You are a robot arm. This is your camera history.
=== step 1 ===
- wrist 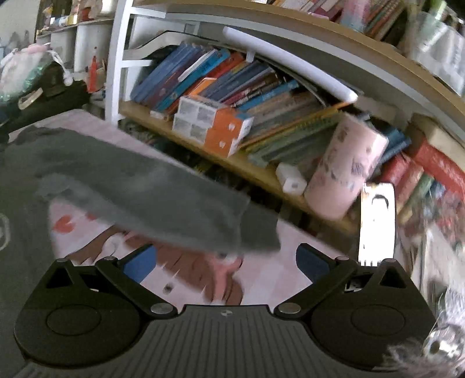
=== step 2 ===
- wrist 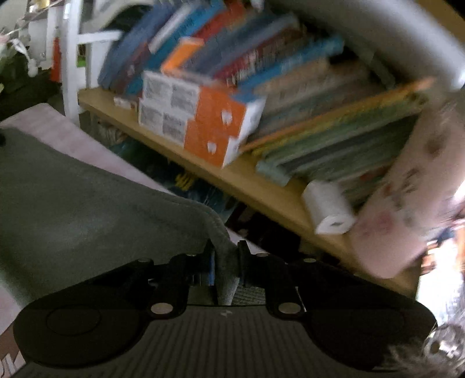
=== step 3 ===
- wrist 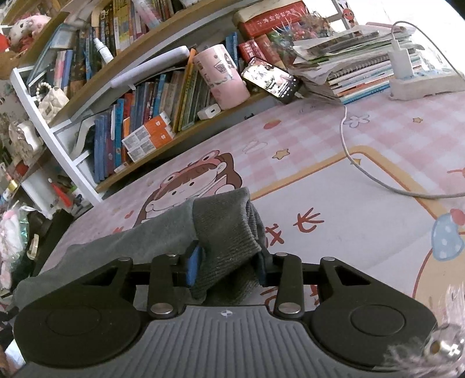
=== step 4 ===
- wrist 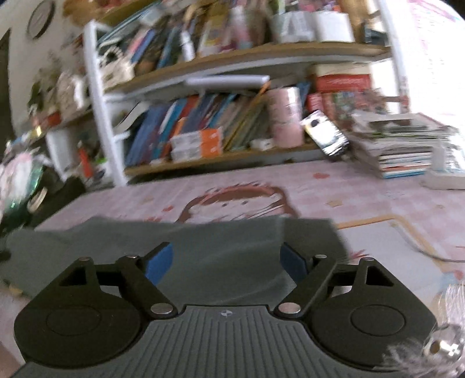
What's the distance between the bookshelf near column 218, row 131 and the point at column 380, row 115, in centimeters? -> Around 48.4 centimeters
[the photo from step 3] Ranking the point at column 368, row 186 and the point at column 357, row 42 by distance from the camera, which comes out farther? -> The point at column 357, row 42
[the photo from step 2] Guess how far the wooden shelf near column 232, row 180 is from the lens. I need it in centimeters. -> Around 23.9 centimeters
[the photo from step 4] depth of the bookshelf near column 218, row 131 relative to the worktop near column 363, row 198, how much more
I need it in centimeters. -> Around 28.5 centimeters
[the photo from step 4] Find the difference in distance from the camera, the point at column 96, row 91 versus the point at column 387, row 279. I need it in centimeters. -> Around 49.5 centimeters
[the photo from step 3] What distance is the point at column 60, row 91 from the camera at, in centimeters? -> Around 49.6 centimeters
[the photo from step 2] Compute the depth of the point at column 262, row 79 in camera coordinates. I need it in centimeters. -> Around 22.0 centimeters
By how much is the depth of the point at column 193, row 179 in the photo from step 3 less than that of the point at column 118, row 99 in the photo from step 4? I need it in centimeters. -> 28.1 centimeters
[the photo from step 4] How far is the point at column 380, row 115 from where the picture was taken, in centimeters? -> Around 47.7 centimeters
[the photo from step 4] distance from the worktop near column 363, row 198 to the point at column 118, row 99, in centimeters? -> Around 78.7 centimeters
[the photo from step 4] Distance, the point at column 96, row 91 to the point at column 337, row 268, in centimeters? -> Around 75.8 centimeters
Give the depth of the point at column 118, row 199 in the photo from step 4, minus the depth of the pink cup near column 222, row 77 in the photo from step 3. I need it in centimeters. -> 8.6 centimeters
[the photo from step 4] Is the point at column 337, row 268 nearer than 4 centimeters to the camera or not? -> No
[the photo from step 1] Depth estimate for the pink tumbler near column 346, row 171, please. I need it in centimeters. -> Around 28.6 centimeters
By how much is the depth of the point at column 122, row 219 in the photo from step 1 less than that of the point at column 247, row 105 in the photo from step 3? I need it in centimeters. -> 23.8 centimeters
